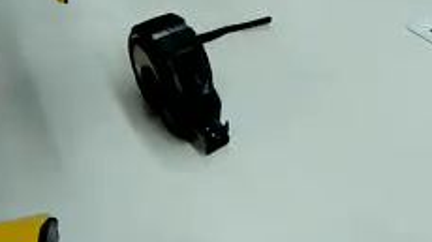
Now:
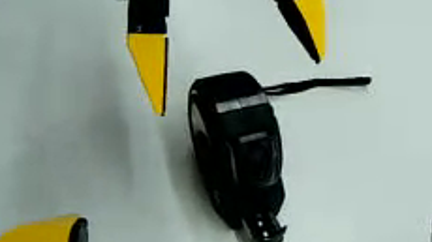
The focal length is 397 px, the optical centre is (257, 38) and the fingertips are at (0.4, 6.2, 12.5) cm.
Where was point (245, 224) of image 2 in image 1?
[197, 133]
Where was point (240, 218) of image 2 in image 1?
[192, 130]
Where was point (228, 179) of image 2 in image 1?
[174, 94]
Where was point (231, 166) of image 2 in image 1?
[175, 80]
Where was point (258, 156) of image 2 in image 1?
[192, 66]
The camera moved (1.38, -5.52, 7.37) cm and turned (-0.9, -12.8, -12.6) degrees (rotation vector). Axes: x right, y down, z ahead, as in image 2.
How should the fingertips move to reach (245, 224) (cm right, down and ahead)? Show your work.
Same point in image 1: (197, 133)
Lens distortion: too large to triangulate
Depth by eye ≈ 23.0 cm
Right of the camera ≈ -0.8 cm
Down from the camera ≈ 11.7 cm
From the fingertips = (right, down, depth) - fingertips = (-0.8, 11.7, 23.0) - (0.4, 6.2, 12.5) = (-1.2, 5.5, 10.5) cm
If I closed now, would that point be between the fingertips? no
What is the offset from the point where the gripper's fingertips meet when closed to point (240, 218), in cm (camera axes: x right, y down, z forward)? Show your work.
Same point in image 1: (192, 130)
Lens distortion: too large to triangulate
Depth by eye ≈ 23.2 cm
Right of the camera ≈ -1.1 cm
Down from the camera ≈ 11.4 cm
From the fingertips = (right, down, depth) - fingertips = (-1.1, 11.4, 23.2) - (0.4, 6.2, 12.5) = (-1.5, 5.2, 10.7) cm
If I closed now, would that point be between the fingertips? no
